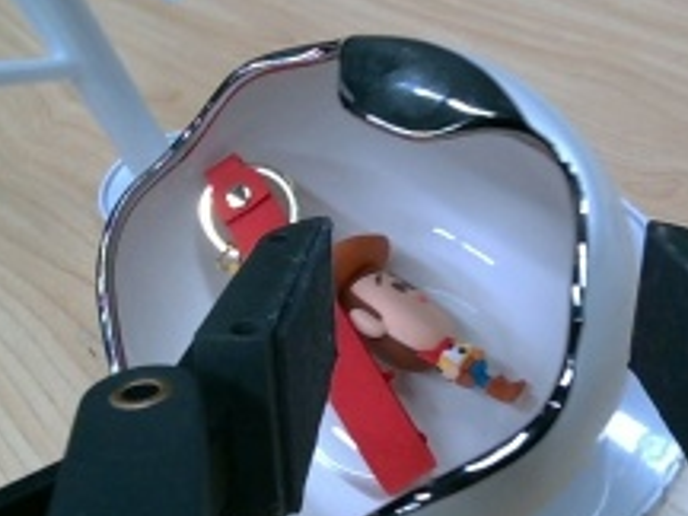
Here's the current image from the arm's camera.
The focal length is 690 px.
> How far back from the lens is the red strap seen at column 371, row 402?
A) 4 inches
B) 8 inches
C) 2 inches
B
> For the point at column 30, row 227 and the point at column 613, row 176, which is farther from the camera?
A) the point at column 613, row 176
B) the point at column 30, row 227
B
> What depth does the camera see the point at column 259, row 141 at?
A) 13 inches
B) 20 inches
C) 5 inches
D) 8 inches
D
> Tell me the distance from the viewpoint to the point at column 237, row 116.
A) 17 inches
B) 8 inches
B
